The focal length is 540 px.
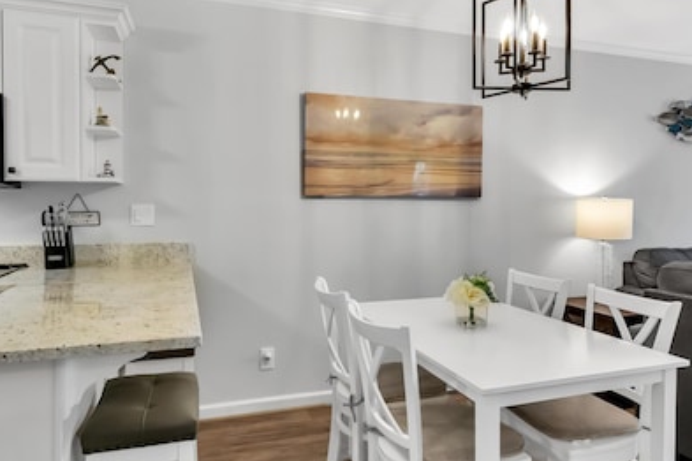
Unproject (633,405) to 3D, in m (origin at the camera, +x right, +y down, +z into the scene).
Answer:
(1.70, 1.04, 3.18)

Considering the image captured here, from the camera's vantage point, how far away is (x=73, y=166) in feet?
8.33

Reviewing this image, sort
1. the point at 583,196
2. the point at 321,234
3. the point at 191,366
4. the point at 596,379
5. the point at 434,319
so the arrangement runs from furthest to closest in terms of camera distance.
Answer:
1. the point at 583,196
2. the point at 321,234
3. the point at 191,366
4. the point at 434,319
5. the point at 596,379

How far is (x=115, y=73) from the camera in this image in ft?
8.51

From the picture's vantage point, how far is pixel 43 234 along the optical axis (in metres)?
2.74

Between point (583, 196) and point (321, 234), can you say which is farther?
point (583, 196)

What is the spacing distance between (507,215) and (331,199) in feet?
4.16

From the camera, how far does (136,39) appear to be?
9.39 feet

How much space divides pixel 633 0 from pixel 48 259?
3.43 meters

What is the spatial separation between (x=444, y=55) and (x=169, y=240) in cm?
205

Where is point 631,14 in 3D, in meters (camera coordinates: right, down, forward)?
(1.75, -1.32, 3.24)

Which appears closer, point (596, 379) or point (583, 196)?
point (596, 379)

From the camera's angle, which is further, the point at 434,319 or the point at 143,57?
the point at 143,57

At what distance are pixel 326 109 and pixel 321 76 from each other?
21 centimetres

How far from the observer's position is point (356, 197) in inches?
129

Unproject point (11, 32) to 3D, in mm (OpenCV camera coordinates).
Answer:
(-1470, -873, 2380)

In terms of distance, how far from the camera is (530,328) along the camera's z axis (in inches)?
84.1

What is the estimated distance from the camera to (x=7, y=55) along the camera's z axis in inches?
93.8

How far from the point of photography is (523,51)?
2.03m

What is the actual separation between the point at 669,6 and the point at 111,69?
3.11 m

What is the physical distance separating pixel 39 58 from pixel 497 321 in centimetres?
232

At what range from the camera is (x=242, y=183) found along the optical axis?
3077 mm

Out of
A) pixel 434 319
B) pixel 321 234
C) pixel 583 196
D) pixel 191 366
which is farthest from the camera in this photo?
pixel 583 196
